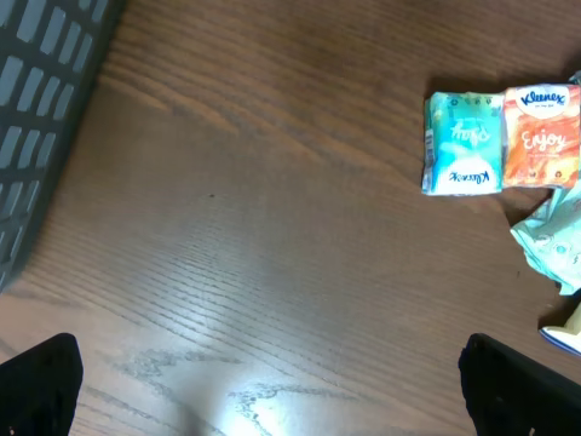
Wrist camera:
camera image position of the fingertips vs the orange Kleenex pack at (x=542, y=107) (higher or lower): lower
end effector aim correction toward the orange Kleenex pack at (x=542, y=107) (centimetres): right by 19.9; up by 2.1
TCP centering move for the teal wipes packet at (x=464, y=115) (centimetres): right by 14.2; up by 1.5
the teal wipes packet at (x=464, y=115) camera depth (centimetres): 28.2
